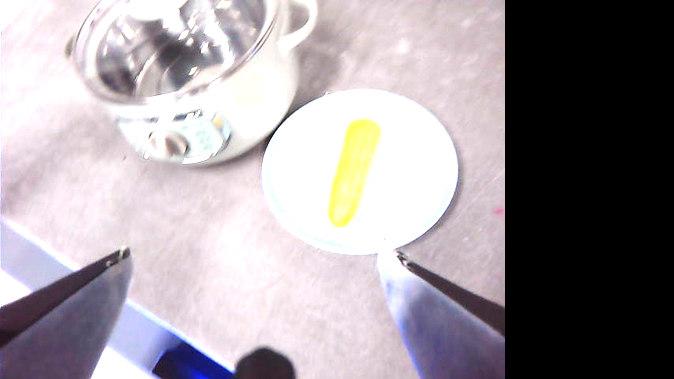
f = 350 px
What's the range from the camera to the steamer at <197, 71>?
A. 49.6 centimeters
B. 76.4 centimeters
A
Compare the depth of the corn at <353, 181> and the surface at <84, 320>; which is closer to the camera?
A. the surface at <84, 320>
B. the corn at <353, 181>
A
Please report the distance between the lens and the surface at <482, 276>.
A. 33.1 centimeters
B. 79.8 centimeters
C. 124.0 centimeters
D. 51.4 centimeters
A
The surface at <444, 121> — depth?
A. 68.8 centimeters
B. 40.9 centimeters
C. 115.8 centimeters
B
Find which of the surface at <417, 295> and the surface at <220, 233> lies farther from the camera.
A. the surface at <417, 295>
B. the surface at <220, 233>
B
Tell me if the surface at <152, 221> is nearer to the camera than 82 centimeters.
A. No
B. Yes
B
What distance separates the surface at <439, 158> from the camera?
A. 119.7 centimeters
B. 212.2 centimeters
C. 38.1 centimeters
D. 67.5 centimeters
C
